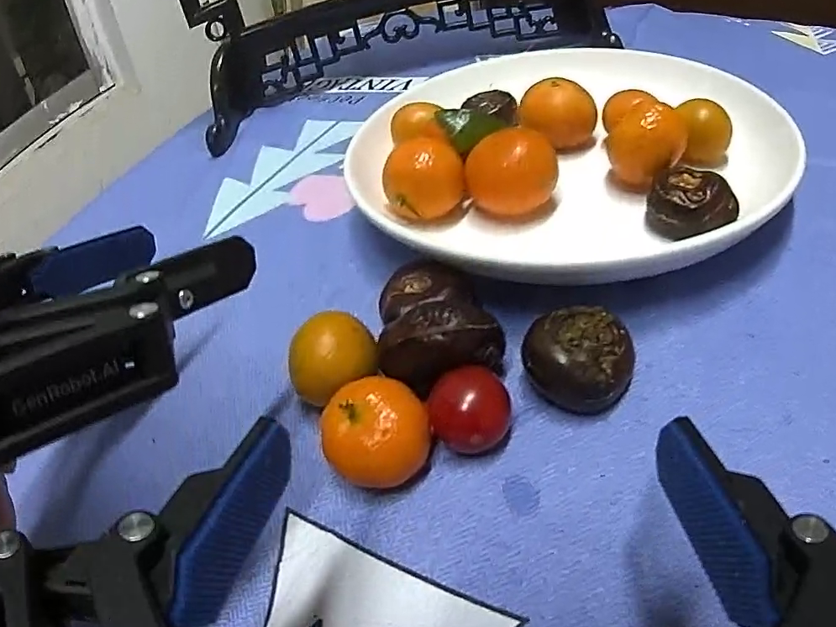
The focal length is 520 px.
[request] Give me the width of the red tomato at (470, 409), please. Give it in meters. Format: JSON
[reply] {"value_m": 0.03}
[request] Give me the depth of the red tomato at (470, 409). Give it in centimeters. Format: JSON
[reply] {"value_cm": 16}
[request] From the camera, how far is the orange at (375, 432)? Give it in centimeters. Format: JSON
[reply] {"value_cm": 16}
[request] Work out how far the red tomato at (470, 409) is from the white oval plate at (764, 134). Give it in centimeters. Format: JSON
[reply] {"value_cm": 23}
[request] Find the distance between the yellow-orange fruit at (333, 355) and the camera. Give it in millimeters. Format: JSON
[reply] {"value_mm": 179}
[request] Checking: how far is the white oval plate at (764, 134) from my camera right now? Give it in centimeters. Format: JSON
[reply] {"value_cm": 25}
